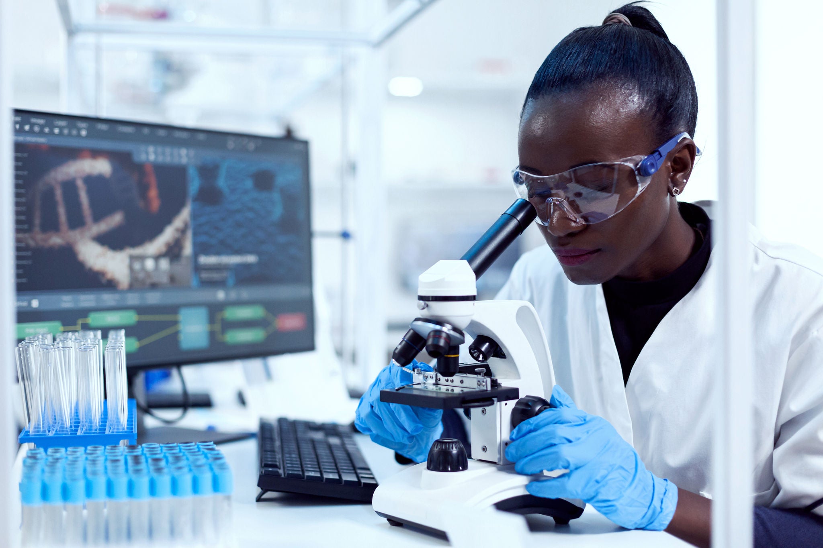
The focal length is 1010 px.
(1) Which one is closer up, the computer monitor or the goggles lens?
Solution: The goggles lens
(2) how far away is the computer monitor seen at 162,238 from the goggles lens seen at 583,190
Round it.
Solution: 61 cm
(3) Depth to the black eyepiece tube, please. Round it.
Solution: 118 cm
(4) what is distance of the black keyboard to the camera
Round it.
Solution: 122 cm
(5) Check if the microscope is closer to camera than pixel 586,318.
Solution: Yes
